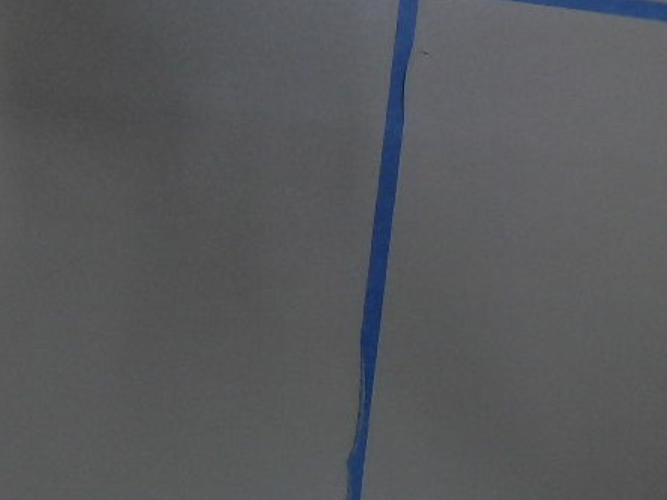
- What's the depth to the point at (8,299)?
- approx. 34.8 centimeters
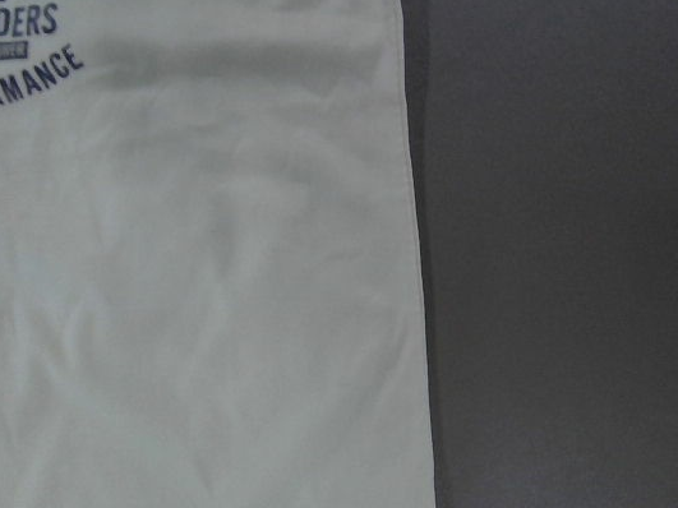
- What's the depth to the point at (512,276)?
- approx. 22.3 centimeters
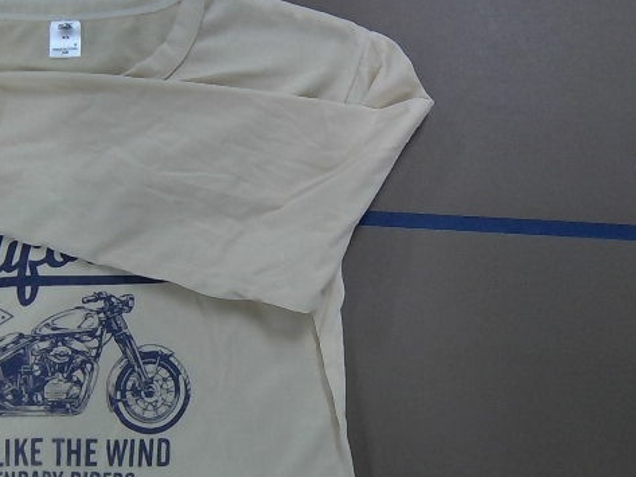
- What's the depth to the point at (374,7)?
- approx. 42.1 centimeters
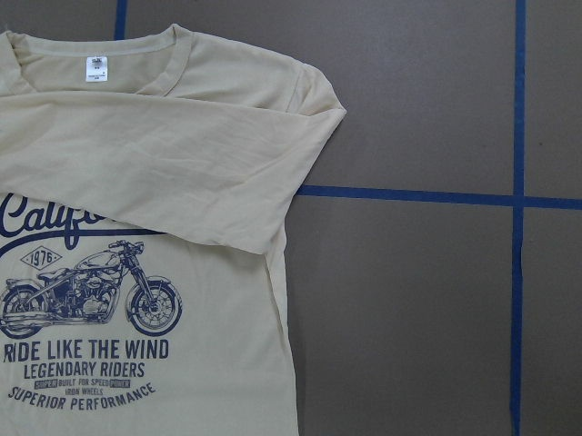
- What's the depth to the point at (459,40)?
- approx. 41.6 centimeters
